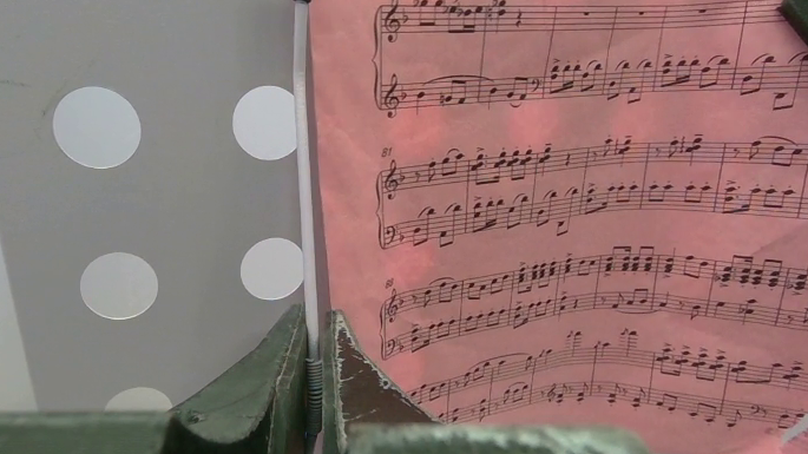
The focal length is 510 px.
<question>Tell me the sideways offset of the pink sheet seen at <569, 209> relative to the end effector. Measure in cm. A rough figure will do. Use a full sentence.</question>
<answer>The left/right displacement of the pink sheet seen at <569, 209> relative to the tool tip is 9 centimetres to the right.</answer>
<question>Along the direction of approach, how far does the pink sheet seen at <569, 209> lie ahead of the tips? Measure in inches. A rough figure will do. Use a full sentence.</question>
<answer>To be level with the pink sheet seen at <569, 209>, the gripper must still advance 2 inches.</answer>
